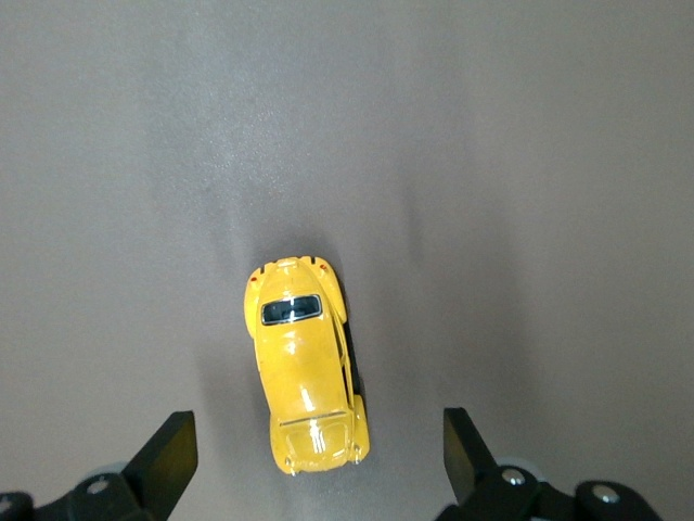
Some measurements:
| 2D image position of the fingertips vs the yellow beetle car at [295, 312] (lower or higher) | Lower. |
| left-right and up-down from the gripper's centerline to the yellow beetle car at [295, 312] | Left by 13 mm / up by 35 mm. |
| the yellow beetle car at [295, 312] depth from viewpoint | 188 mm. |
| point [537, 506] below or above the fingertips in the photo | Below. |
